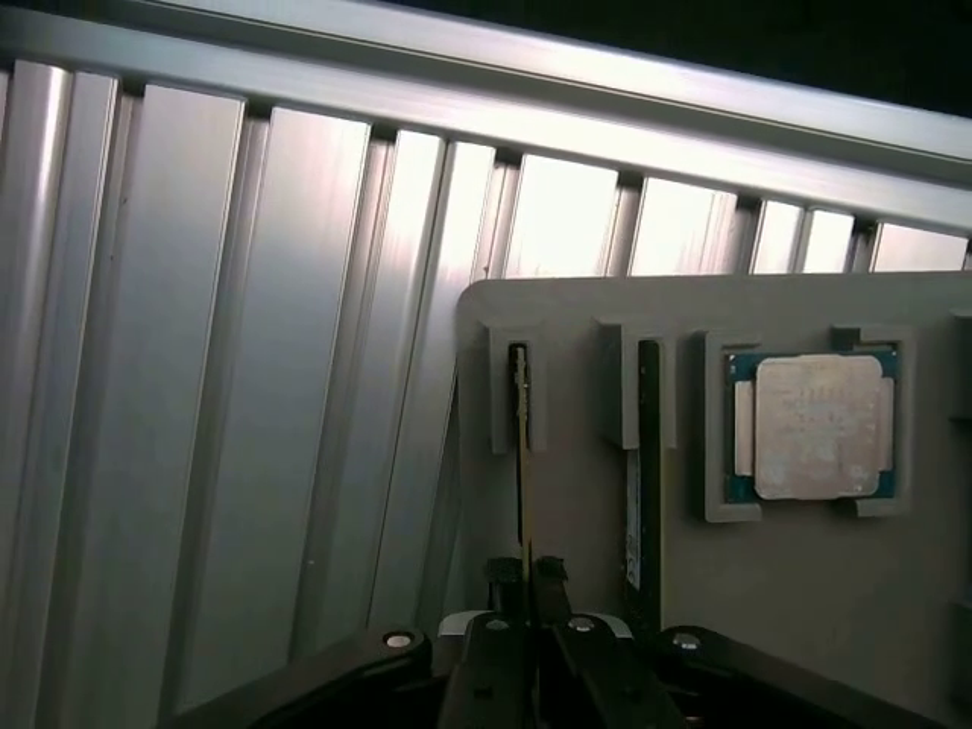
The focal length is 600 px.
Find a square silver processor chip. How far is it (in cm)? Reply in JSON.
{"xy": [822, 410], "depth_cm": 17.6}
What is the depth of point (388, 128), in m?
0.190
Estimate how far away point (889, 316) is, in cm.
19.1
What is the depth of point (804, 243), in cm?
19.5
